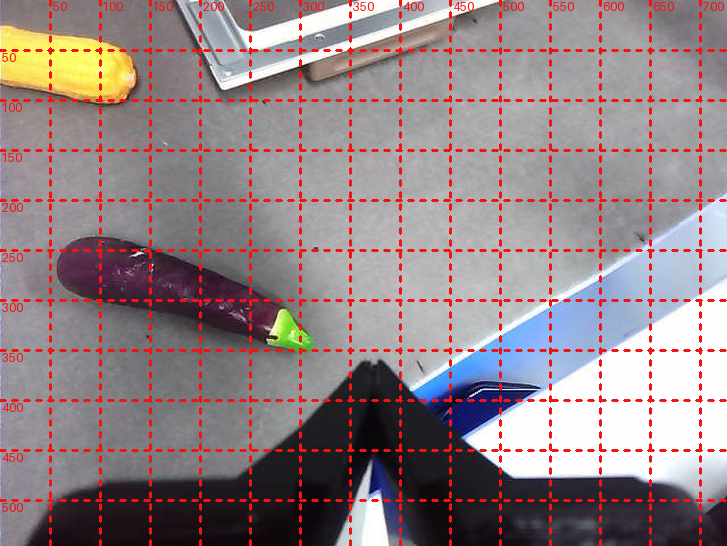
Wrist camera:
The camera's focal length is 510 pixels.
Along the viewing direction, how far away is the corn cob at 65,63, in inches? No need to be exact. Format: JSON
{"estimate_in": 15}
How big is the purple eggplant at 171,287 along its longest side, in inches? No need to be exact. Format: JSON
{"estimate_in": 6}
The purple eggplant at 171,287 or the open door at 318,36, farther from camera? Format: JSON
{"estimate": "open door"}
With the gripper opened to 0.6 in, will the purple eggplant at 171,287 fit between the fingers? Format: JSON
{"estimate": false}
